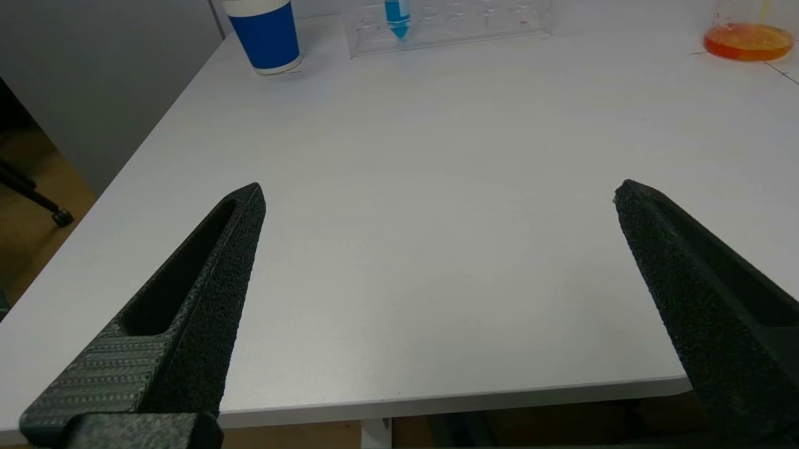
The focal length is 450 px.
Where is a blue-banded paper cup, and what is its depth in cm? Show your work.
Position in the image: (256, 5)
Endpoints: (235, 30), (293, 19)
Size in pixels = √((293 − 235)² + (30 − 19)²) = 59 px
True size ≈ 6.3 cm
Depth = focal length × true size / size in pixels = 450 × 6.3 / 59 = 48.1 cm
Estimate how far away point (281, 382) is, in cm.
23.4
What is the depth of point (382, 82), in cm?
46.6
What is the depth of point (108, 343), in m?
0.073
